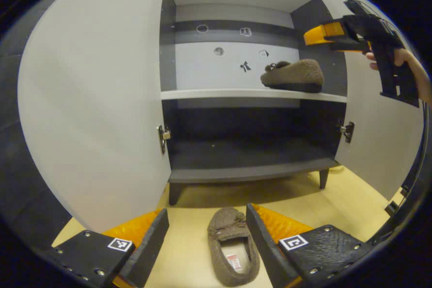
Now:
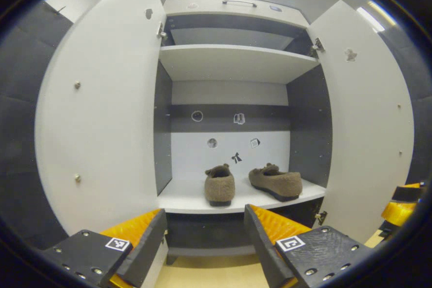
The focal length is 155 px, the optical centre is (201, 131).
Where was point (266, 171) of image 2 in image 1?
[279, 65]
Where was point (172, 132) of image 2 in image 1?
[176, 44]
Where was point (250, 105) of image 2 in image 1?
[256, 23]
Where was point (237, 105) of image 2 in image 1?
[243, 22]
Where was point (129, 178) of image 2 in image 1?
[135, 27]
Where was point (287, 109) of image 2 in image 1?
[294, 31]
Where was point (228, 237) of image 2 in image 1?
[243, 151]
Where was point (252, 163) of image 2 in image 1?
hidden
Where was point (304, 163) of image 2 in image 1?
hidden
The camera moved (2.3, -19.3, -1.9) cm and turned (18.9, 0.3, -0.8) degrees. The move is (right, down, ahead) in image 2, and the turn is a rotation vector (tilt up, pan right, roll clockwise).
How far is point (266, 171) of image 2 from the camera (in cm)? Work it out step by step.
Same point in image 1: (279, 65)
Lens distortion: too large to triangulate
Depth by eye ~ 40.4 cm
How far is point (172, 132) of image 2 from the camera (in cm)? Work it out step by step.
Same point in image 1: (176, 44)
Lens distortion: too large to triangulate
Depth by eye ~ 60.3 cm
